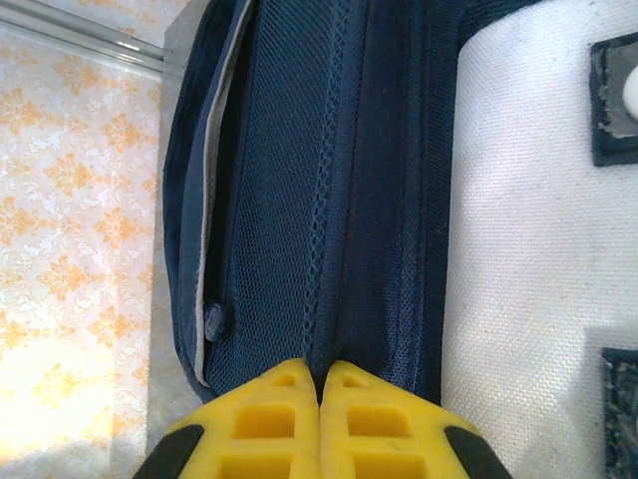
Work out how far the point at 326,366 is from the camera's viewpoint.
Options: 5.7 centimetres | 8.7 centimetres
8.7 centimetres
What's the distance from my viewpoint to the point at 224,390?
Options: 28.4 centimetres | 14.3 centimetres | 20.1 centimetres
14.3 centimetres
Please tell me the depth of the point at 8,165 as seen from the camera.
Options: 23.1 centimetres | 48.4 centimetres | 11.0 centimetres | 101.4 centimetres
48.4 centimetres
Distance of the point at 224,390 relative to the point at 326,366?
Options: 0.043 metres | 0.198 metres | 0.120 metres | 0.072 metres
0.072 metres
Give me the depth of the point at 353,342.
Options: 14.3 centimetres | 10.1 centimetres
10.1 centimetres
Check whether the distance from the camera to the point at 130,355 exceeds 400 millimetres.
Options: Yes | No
Yes
